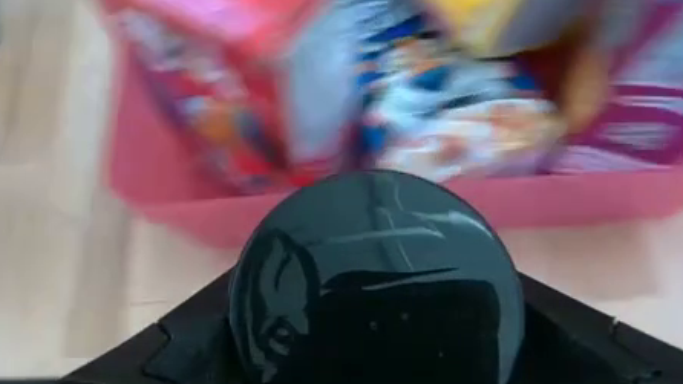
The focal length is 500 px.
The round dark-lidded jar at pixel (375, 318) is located 0.037 m from the end effector's fingertips.
